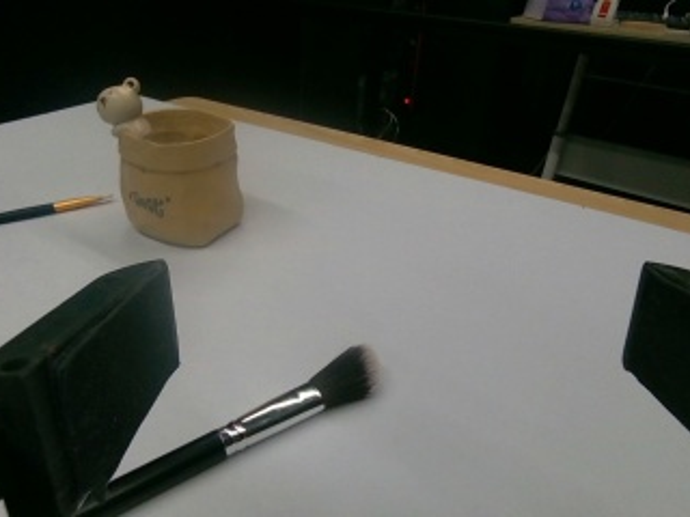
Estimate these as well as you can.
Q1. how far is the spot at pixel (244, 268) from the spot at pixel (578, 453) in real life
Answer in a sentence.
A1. I get 0.216 meters.

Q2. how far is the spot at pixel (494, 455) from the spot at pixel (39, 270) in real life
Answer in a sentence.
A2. I get 0.291 meters.

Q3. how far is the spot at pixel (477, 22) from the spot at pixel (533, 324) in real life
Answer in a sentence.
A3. I get 0.988 meters.

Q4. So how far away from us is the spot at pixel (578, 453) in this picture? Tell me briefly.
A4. Roughly 0.200 meters.

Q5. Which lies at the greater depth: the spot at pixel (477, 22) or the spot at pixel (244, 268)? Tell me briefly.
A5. The spot at pixel (477, 22), I'd say.

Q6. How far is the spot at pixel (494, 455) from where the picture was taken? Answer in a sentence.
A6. It's roughly 0.199 meters from the lens.

